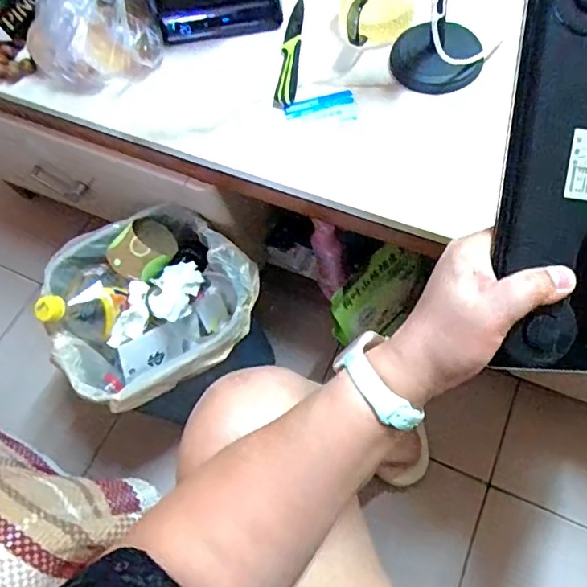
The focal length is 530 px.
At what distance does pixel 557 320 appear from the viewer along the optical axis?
311mm

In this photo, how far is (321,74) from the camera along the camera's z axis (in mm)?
624

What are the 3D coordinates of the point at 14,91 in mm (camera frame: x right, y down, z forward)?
(-366, -268, 708)

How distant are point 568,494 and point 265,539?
63.8 cm

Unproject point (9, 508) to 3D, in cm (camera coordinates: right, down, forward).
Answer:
(-27.1, 20.3, 55.9)

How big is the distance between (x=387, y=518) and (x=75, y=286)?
1.798 ft

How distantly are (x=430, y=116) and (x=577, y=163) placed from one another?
32.8 centimetres

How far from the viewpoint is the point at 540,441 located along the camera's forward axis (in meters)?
0.81

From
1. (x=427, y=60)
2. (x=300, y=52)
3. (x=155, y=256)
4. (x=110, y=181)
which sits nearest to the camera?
(x=427, y=60)

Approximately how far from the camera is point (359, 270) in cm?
70.7

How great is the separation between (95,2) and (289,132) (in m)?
0.27

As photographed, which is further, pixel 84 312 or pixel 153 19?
pixel 84 312

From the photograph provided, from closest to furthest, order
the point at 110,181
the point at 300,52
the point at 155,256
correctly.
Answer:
the point at 300,52 → the point at 155,256 → the point at 110,181

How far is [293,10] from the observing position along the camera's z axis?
0.68 meters

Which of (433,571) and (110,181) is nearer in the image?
(433,571)

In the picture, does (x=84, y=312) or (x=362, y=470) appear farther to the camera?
(x=84, y=312)

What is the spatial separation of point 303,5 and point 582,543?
0.85 metres

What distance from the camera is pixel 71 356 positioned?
694 mm

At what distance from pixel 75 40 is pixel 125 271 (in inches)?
11.47

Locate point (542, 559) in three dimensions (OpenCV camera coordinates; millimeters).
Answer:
(358, 378, 772)

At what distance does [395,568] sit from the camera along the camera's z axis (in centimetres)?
78.2

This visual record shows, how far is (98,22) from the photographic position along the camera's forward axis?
626mm

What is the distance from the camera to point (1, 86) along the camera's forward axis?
0.72 metres
